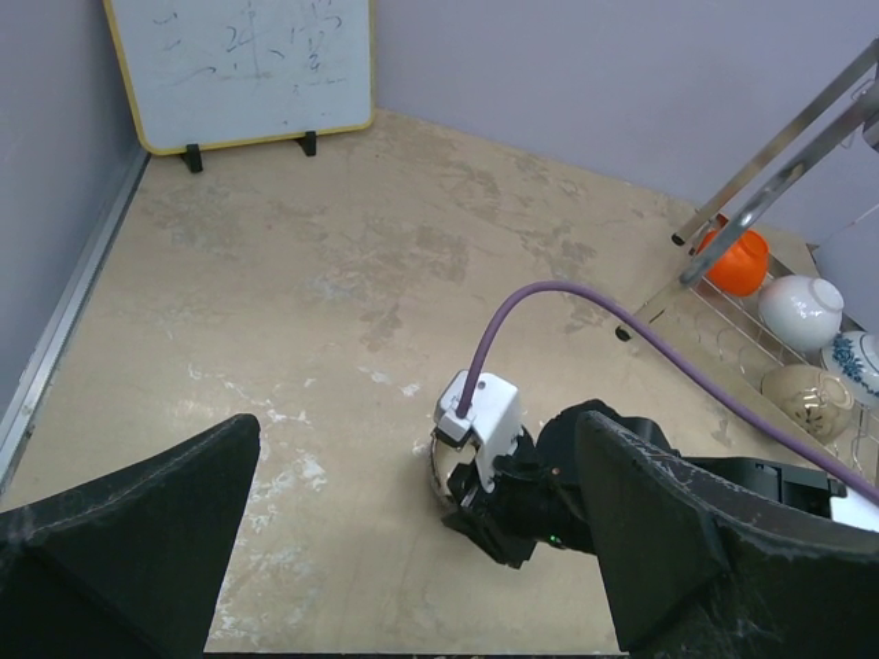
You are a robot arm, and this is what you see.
Question: Find the true width of the white bowl at pixel [801, 308]. (Unit: meters)
Answer: About 0.112 m.

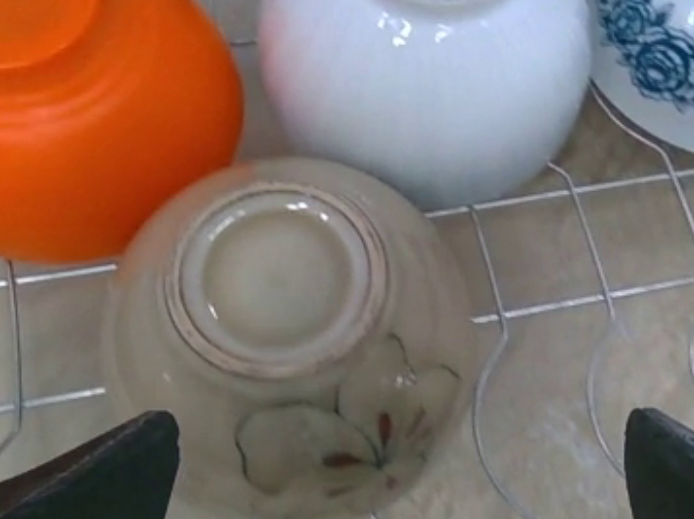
Question: Find the true width of the tan flower-painted bowl at pixel [286, 311]. (Unit: meters)
Answer: About 0.097 m.

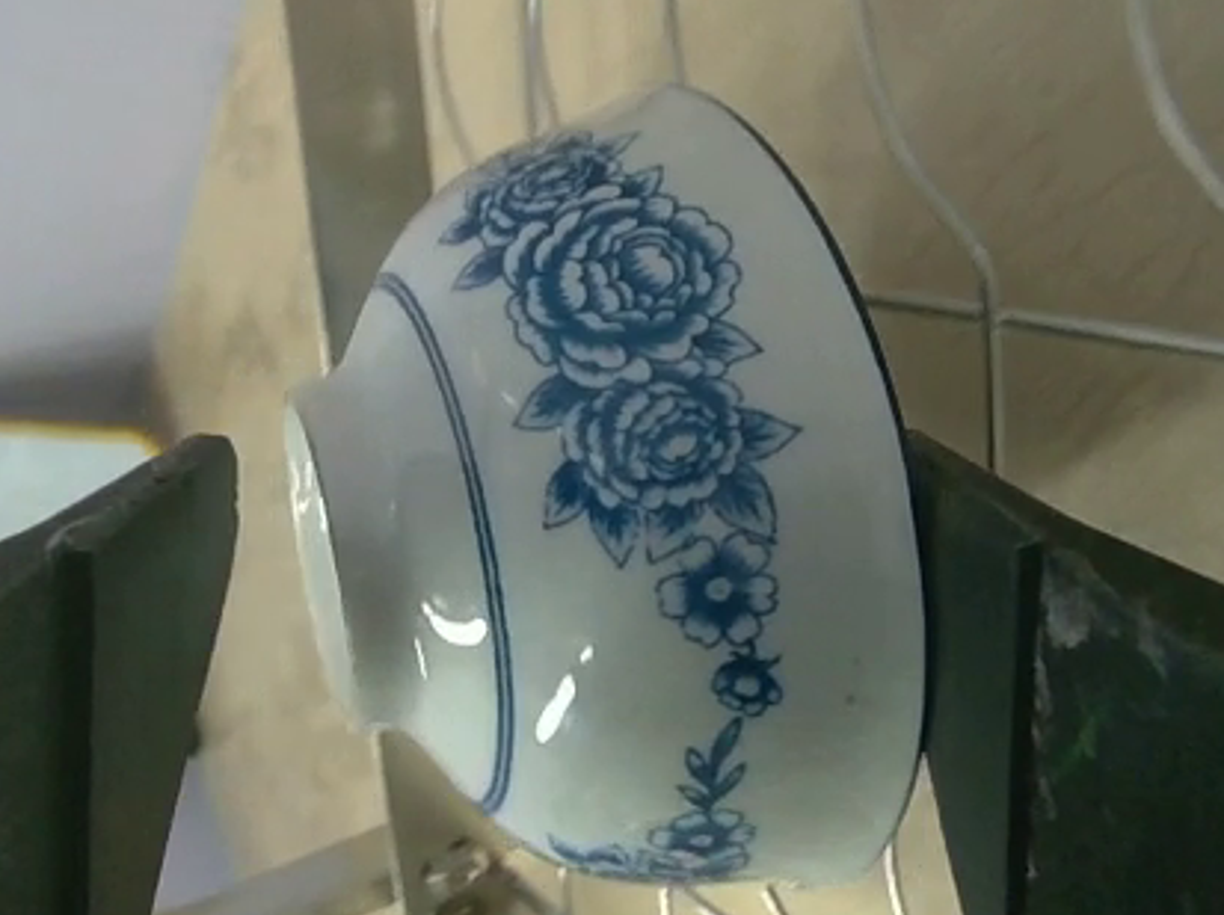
Question: Find the true width of the blue-and-white patterned bowl at pixel [597, 454]. (Unit: meters)
Answer: About 0.065 m.

